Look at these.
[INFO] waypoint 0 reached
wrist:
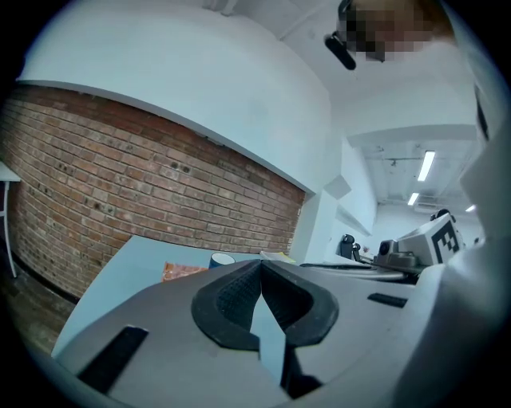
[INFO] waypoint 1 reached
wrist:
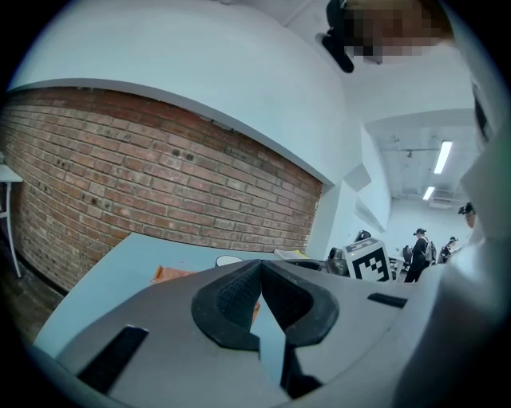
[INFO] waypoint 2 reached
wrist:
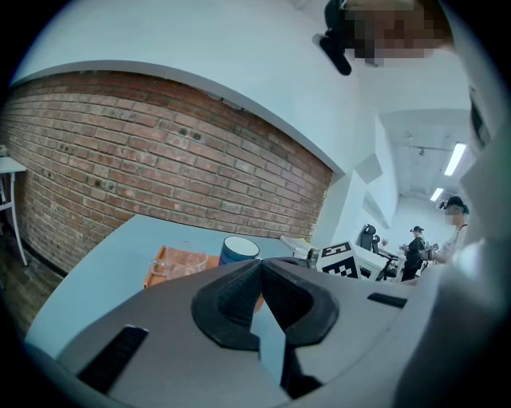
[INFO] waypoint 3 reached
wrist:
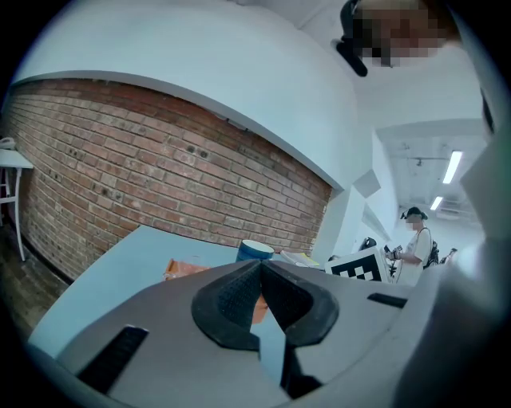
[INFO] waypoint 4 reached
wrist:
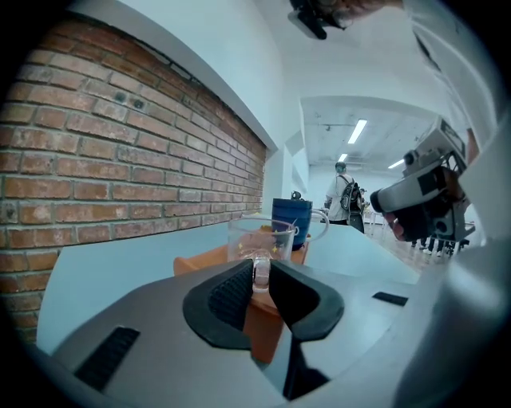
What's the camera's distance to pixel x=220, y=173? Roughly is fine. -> Approx. 62 cm
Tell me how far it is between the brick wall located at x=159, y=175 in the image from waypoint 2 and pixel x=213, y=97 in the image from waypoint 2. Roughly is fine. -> Approx. 47 cm
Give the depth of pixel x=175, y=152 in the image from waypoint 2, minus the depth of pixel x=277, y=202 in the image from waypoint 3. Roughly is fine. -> -31 cm
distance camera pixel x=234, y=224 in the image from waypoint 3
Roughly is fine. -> Approx. 66 cm
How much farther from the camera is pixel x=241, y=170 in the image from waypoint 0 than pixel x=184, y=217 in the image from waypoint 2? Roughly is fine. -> 25 cm
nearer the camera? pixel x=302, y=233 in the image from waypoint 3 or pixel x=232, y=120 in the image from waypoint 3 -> Pixel x=232, y=120 in the image from waypoint 3
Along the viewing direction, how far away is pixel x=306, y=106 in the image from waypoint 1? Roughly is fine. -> Approx. 69 cm
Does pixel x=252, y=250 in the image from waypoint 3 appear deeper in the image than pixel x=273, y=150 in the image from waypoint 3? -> Nope
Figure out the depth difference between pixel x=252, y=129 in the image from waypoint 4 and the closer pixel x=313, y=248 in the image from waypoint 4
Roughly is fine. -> Approx. 39 cm
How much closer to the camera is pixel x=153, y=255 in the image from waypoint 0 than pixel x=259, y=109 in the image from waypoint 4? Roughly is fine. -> 26 cm
